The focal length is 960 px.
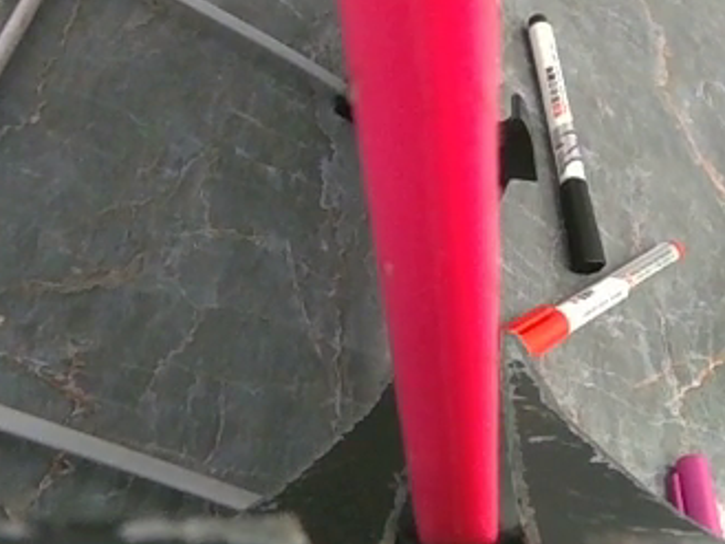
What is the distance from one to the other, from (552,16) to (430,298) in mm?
423

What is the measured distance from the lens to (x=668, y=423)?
0.333 m

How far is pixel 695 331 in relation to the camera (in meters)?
0.376

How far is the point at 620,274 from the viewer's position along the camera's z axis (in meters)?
0.354

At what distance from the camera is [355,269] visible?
0.936 feet

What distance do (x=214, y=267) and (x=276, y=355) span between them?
1.11 inches

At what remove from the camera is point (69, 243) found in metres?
0.236

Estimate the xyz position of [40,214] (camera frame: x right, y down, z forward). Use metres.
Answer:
(-0.075, -0.014, 0.235)

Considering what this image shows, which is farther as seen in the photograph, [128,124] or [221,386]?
[128,124]

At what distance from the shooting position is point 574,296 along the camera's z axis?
329 millimetres

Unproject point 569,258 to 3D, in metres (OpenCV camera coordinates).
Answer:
(0.078, -0.005, 0.351)

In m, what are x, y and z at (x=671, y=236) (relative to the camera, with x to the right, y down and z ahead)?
(0.136, -0.015, 0.407)

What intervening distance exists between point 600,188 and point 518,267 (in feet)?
0.269

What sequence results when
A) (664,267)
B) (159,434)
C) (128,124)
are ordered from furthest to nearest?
(664,267) → (128,124) → (159,434)

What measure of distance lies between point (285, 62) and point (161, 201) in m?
0.081

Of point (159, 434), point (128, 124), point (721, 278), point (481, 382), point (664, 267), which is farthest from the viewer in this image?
point (721, 278)

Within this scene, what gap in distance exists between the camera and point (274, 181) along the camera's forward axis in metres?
0.285

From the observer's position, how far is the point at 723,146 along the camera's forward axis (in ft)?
1.617

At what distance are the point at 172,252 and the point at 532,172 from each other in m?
0.163

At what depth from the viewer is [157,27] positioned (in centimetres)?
29.2

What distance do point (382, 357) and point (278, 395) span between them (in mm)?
39

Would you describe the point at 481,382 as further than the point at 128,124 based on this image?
No
